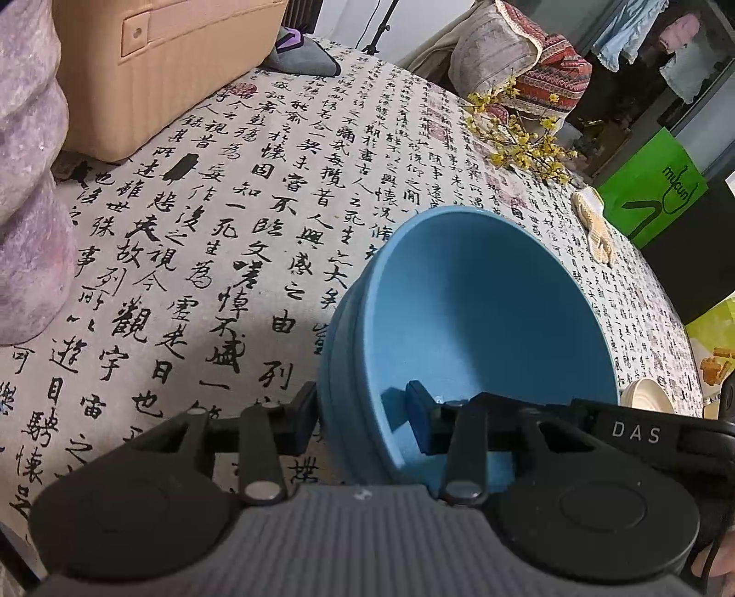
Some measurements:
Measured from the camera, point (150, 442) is 7.1 cm away.
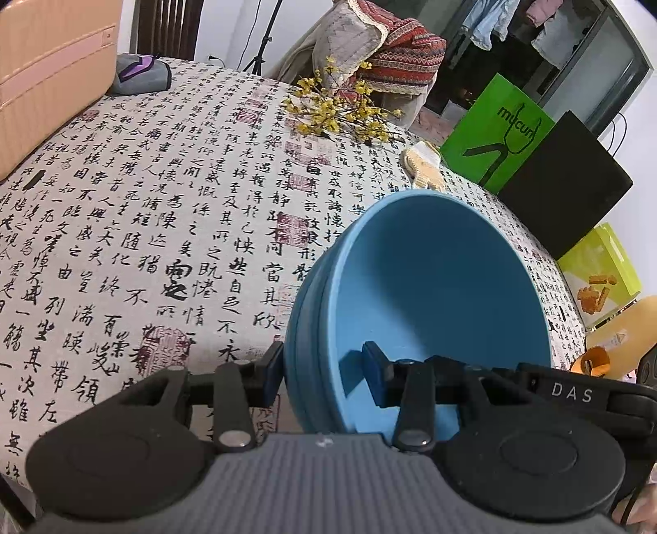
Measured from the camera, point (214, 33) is 113.9 cm away.
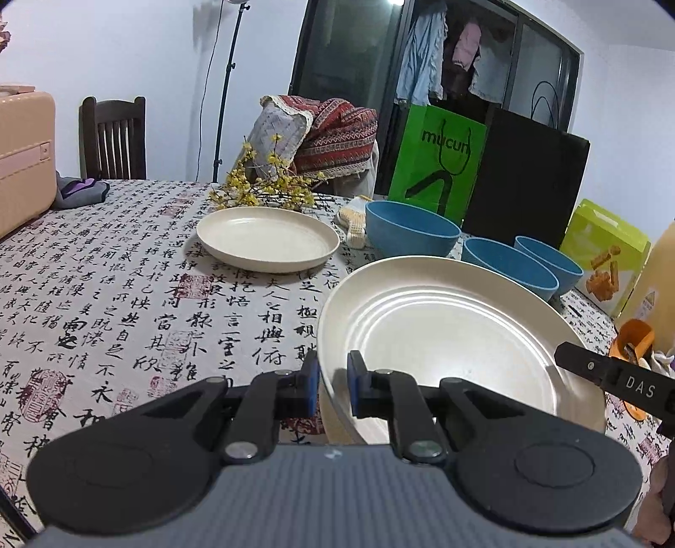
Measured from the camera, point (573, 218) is 57.5 cm away.
